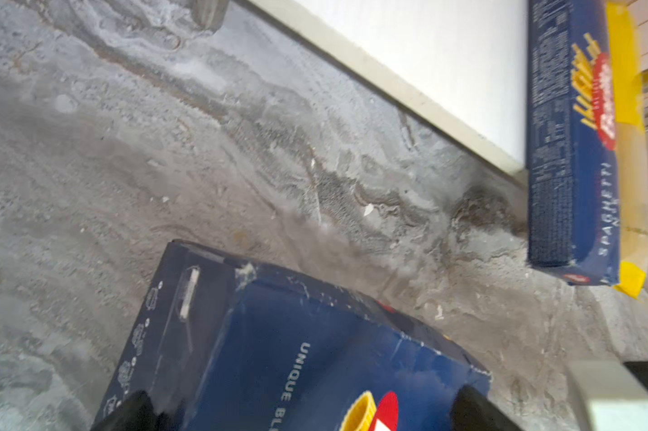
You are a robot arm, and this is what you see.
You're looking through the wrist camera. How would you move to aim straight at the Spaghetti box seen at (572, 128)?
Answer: 212 millimetres to the right / 50 millimetres up
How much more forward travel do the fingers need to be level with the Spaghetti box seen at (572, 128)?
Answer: About 180 millimetres
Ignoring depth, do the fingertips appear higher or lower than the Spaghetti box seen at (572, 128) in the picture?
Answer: Lower
